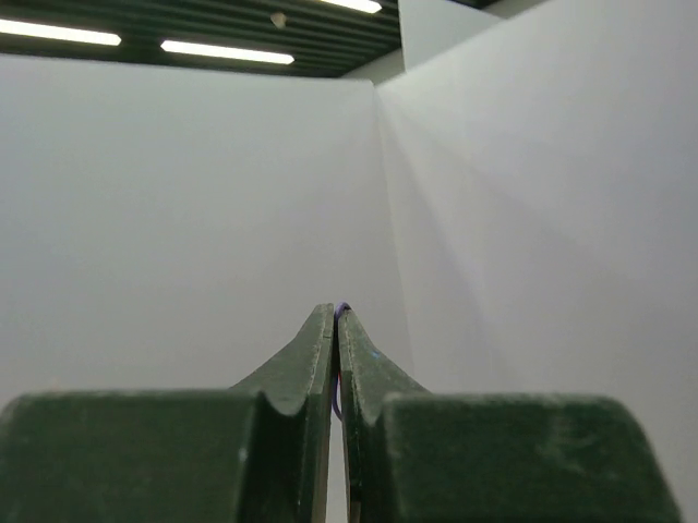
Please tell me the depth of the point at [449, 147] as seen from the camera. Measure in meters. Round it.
0.81
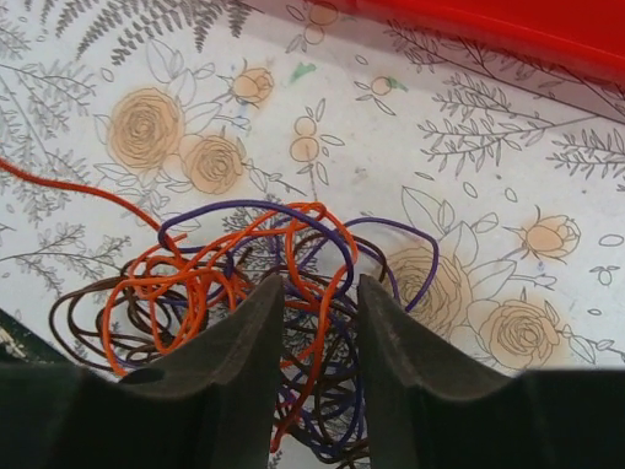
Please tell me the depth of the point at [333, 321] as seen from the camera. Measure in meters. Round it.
0.19
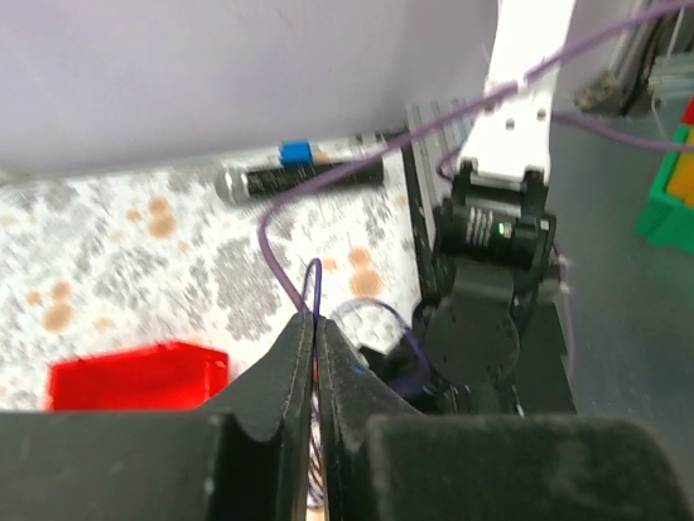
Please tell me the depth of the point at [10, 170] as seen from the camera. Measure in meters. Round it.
0.82
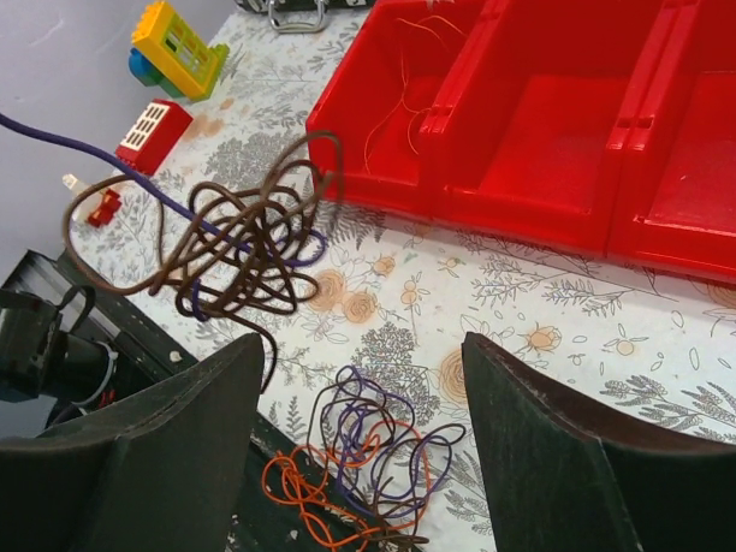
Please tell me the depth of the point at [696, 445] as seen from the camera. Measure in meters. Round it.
0.06
